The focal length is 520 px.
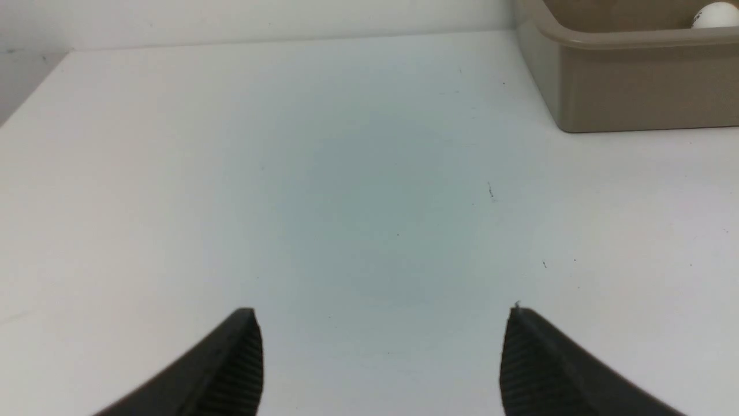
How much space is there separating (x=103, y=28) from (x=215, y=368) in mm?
555

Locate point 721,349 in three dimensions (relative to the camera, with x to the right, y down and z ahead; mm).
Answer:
(182, 70, 272)

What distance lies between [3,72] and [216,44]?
21.2 centimetres

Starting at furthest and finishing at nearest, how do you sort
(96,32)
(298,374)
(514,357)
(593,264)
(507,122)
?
(96,32), (507,122), (593,264), (298,374), (514,357)

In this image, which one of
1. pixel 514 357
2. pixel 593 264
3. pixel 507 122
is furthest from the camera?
pixel 507 122

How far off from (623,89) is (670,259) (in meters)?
0.130

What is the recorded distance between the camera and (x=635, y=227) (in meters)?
0.342

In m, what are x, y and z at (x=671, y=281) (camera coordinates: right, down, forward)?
(0.176, 0.039, 0.308)

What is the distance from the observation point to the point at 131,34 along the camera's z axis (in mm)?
544

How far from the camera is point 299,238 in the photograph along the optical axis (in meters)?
0.340

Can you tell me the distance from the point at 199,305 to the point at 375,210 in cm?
13.0

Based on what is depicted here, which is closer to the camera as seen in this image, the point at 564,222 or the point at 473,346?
the point at 473,346

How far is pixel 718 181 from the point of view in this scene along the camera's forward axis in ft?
1.240

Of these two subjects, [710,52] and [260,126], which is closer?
[710,52]

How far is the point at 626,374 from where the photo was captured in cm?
26.2

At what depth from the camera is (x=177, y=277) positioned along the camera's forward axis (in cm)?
31.6

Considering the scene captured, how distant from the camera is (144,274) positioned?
31.8 centimetres

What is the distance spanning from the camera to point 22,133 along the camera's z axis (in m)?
0.439

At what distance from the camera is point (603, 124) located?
0.412 meters

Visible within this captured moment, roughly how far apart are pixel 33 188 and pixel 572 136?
0.413 meters

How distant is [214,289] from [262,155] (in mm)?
138

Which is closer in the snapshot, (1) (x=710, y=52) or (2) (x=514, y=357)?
(2) (x=514, y=357)

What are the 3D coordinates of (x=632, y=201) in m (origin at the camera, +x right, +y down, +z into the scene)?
(0.179, -0.009, 0.361)
